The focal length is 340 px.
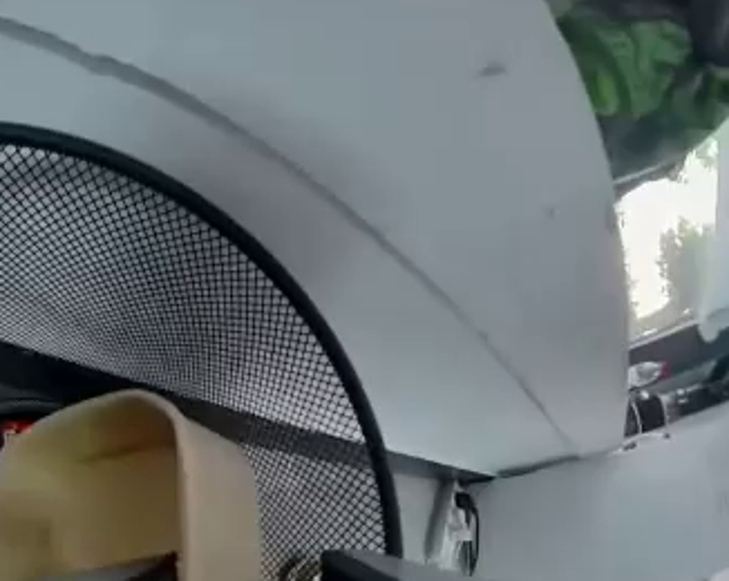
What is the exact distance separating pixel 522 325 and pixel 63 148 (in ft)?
0.787

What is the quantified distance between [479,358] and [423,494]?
0.529 metres

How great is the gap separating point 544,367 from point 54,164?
32.6cm

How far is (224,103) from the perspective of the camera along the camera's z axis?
0.097 meters

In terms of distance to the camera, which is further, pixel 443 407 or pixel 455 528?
pixel 455 528

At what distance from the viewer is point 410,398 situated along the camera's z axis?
0.288 metres

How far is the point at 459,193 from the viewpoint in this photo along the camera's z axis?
5.43 inches

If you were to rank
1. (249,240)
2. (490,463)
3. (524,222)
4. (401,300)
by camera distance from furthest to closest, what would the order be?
(490,463), (401,300), (524,222), (249,240)

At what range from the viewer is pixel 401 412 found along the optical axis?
0.312 m

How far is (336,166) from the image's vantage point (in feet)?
0.399

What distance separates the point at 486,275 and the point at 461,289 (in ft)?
0.046

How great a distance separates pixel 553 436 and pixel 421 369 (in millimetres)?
351

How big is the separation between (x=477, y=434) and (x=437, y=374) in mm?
203

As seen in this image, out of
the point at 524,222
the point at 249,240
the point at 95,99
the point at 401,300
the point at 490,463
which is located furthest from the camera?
the point at 490,463

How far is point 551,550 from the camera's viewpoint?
0.565 m

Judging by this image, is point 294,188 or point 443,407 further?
point 443,407

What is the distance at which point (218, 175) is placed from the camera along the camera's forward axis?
0.373 feet

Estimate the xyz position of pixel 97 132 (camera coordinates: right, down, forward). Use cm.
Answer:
(-8.1, -5.9, 8.9)

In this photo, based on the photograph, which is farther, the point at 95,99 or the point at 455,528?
the point at 455,528

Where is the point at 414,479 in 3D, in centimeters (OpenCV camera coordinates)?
(12.0, 36.8, 62.5)

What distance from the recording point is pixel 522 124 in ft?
0.386

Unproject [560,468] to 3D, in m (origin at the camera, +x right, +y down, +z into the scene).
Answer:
(0.438, 0.339, 0.646)

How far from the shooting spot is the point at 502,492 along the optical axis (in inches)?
26.86
